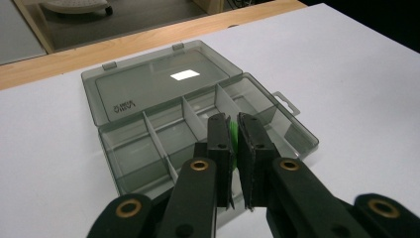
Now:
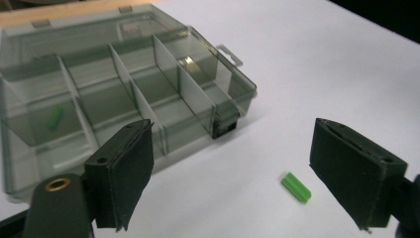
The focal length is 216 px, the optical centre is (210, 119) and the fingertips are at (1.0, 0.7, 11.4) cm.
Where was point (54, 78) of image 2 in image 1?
[136, 126]
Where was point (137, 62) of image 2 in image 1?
[199, 105]
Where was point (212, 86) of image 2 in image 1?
[268, 129]
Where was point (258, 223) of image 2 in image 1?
out of view
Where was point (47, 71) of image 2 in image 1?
[130, 122]
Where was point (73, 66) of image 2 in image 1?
[151, 115]
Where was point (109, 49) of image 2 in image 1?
[181, 99]
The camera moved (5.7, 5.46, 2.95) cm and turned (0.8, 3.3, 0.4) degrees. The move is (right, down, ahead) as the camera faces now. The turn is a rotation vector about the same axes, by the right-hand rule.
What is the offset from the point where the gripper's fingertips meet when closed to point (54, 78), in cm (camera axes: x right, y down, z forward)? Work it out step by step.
Match in image 1: (136, 126)
Lens distortion: small
Without the rotation = (136, 126) rotated by (-0.8, -3.3, -0.4) degrees = (122, 130)
Parallax in x = 122 - 54 = 68 px
Pixels from centre = 122 - 210 = -88 px
Depth = (focal length * move right - pixels from centre * move ahead) / parallax = (216 * 5.7 - (-88) * 2.95) / 68 = (1231.2 - (-259.6)) / 68 = 1490.8 / 68 = 21.9 cm
Right of the camera = (x - centre x) * depth / focal length = (54 - 210) * 21.9 / 216 = -15.8 cm
Down from the camera = (y - centre y) * depth / focal length = (78 - 119) * 21.9 / 216 = -4.2 cm
Offset = (right, down, depth) - fingertips = (-15.8, -4.2, 21.9) - (1.0, 0.7, 11.4) = (-16.8, -4.9, 10.5) cm
Between the fingers? no
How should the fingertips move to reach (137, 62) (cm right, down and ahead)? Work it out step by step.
Match in image 1: (199, 105)
Lens distortion: small
Without the rotation = (199, 105) rotated by (-0.8, -3.3, -0.4) degrees = (186, 108)
Parallax in x = 186 - 137 = 49 px
Pixels from centre = 186 - 210 = -24 px
Depth = (focal length * move right - pixels from centre * move ahead) / parallax = (216 * 5.7 - (-24) * 2.95) / 49 = (1231.2 - (-70.8)) / 49 = 1302 / 49 = 26.6 cm
Right of the camera = (x - centre x) * depth / focal length = (137 - 210) * 26.6 / 216 = -9.0 cm
Down from the camera = (y - centre y) * depth / focal length = (62 - 119) * 26.6 / 216 = -7.0 cm
Offset = (right, down, depth) - fingertips = (-9.0, -7.0, 26.6) - (1.0, 0.7, 11.4) = (-10.0, -7.7, 15.2) cm
Between the fingers? no
